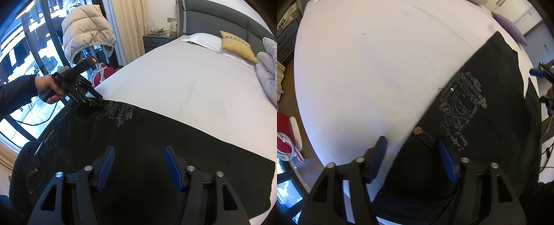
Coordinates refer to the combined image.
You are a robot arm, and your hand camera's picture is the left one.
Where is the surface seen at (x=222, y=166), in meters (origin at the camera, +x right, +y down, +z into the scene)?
(0.173, 0.098, 0.158)

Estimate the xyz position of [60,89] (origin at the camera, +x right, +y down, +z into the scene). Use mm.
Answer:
(-236, -88, 244)

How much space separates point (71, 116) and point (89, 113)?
7.2cm

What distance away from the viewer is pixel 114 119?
0.267 m

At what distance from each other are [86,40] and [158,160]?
1.006m

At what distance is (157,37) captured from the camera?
118.2 centimetres

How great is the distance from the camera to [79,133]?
25.1cm

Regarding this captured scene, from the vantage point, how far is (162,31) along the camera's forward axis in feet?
3.833

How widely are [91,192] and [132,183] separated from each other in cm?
14.0

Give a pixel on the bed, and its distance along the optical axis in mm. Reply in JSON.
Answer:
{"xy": [190, 83], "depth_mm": 329}

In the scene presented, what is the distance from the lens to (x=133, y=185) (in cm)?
16.8

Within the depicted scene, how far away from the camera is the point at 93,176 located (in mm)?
68

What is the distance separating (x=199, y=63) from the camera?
43.2 centimetres

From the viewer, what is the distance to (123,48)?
3.915 feet

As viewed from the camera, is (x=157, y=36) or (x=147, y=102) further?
(x=157, y=36)

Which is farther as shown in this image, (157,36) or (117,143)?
(157,36)

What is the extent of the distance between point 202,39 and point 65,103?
1.638 meters

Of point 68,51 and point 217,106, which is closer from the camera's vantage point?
point 217,106
